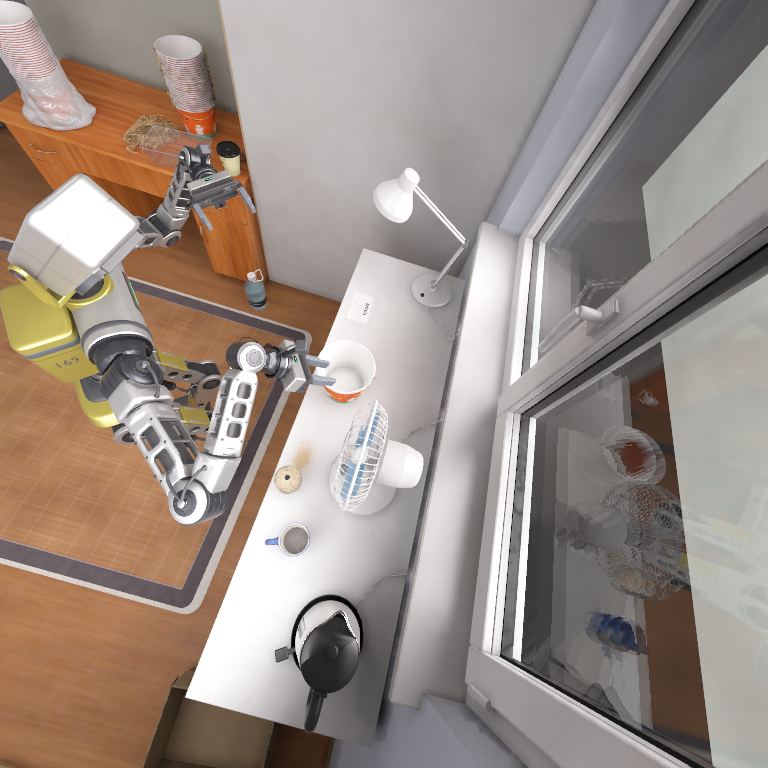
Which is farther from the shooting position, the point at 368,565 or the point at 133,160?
the point at 133,160

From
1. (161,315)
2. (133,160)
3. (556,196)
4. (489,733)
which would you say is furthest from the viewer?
(161,315)

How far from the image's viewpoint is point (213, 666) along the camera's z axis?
856mm

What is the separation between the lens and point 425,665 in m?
0.72

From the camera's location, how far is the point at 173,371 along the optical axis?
1317mm

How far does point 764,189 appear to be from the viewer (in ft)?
1.24

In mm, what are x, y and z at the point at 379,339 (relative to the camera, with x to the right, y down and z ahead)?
(-17, -163, 1320)

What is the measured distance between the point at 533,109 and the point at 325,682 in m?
1.67

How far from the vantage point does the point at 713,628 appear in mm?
1835

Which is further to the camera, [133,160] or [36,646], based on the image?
[133,160]

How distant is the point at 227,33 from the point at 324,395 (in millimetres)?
1260

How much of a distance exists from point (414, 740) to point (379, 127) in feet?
5.78

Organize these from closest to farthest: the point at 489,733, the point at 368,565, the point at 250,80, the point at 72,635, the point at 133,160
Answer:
the point at 489,733
the point at 368,565
the point at 250,80
the point at 72,635
the point at 133,160

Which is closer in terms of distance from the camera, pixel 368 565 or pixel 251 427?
pixel 368 565

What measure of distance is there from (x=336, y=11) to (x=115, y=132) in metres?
1.24

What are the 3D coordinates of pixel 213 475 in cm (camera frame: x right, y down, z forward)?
(-31.6, 16.9, 66.6)

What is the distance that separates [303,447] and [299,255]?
1.33m

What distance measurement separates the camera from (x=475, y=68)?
112.6 centimetres

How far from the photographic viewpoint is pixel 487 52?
108.6 centimetres

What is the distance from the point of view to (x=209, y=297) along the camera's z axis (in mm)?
2178

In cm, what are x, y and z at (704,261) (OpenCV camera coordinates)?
(38.4, -14.7, 43.1)

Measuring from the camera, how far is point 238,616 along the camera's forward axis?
0.91 metres

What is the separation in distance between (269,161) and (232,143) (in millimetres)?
192
